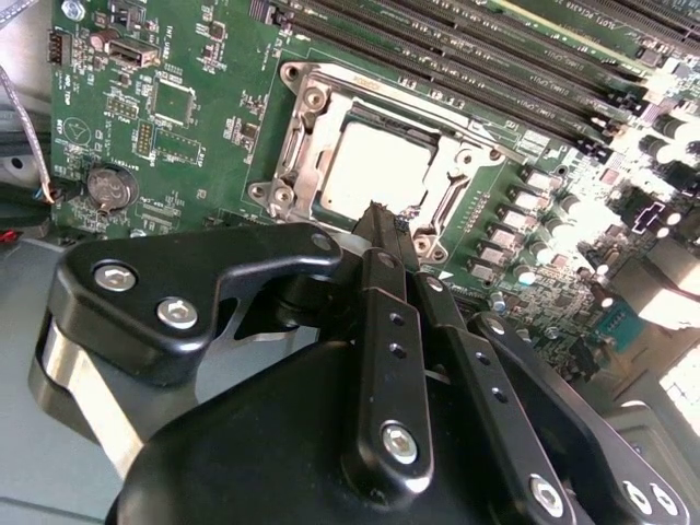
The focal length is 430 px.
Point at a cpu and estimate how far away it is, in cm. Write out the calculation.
Position in the image: (383, 175)
Endpoints: (332, 160), (422, 196)
Span in the image = √((422 - 332)² + (196 - 160)²) = 97 px
True span ≈ 4.3 cm
Distance from the camera = focal length · true span / span in the image = 430 · 4.3 / 97 = 19.1 cm
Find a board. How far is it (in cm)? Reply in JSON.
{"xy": [163, 98], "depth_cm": 18.5}
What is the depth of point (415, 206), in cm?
19.9
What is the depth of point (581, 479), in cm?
8.6
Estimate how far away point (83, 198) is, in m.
0.212
